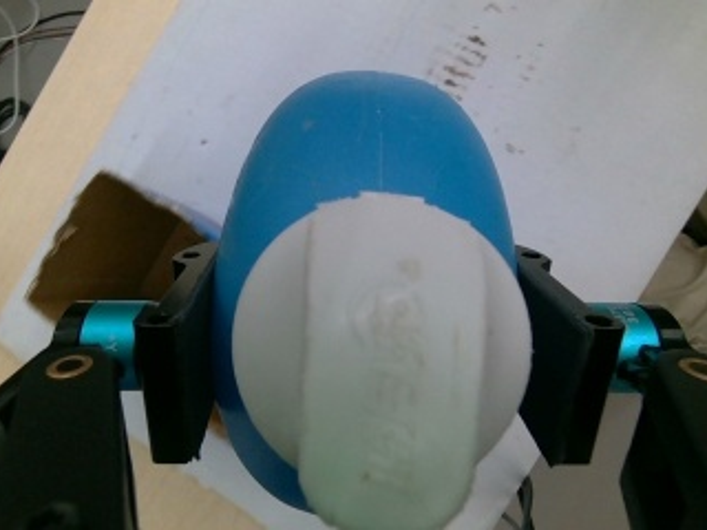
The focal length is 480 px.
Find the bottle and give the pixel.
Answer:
(365, 188)

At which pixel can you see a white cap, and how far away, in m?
[383, 369], 0.055 m

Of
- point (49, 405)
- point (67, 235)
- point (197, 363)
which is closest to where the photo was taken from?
point (49, 405)

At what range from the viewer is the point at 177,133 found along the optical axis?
0.443m

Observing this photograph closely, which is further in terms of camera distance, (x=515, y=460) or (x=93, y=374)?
(x=515, y=460)

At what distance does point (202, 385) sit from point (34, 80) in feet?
4.471

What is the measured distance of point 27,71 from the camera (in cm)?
111.3

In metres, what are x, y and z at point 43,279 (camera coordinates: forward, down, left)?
(0.299, 0.010, 0.205)

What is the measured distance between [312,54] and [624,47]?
0.276 metres

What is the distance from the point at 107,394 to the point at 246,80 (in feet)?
1.417

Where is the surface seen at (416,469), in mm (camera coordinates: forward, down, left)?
(54, 23, -7)

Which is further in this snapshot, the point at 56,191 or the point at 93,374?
the point at 56,191

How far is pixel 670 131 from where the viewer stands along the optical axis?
1.443ft

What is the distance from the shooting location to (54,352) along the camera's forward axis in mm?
69

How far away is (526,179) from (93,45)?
1.434 feet

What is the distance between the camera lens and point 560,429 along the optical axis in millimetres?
86

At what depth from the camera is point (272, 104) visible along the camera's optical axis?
443 millimetres

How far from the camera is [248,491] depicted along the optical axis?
426 millimetres

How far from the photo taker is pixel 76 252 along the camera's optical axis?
0.318 meters
